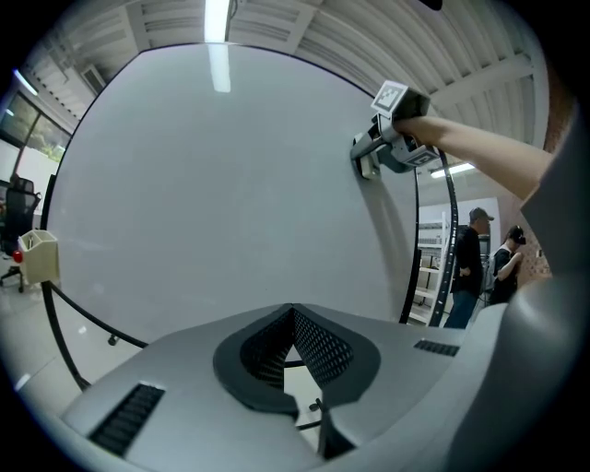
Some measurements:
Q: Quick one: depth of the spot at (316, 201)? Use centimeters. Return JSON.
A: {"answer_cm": 26.3}
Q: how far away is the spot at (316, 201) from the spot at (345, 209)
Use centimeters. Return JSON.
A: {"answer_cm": 6.9}
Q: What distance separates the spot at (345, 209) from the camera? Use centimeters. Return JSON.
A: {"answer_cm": 28.5}
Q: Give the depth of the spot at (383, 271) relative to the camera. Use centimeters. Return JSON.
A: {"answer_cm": 32.4}
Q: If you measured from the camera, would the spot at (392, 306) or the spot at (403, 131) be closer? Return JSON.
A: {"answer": "spot at (403, 131)"}
